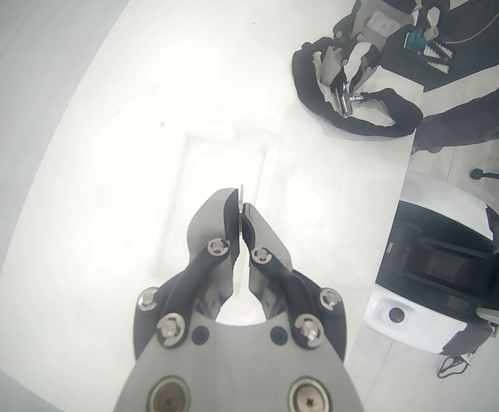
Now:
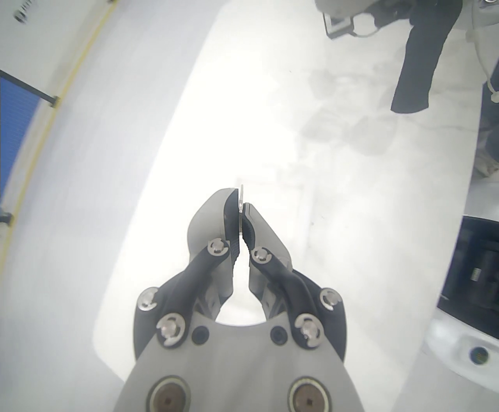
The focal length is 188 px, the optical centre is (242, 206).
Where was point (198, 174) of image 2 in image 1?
[131, 126]
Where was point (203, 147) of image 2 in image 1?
[139, 92]
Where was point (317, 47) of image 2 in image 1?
[283, 4]
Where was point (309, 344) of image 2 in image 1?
on the gripper
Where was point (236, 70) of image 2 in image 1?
[188, 6]
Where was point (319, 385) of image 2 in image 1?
on the gripper
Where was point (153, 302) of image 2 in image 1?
on the gripper
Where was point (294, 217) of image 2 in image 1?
[252, 185]
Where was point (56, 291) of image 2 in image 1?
out of view
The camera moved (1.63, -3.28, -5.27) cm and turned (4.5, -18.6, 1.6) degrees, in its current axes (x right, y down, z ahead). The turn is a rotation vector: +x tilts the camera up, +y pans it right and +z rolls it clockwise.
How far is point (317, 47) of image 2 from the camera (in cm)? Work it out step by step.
Same point in image 1: (283, 4)
Lens distortion: too large to triangulate
Estimated depth ≈ 37.1 cm
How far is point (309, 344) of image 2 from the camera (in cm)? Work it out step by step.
Same point in image 1: it moves with the camera, so can't triangulate
Estimated depth ≈ 5.6 cm
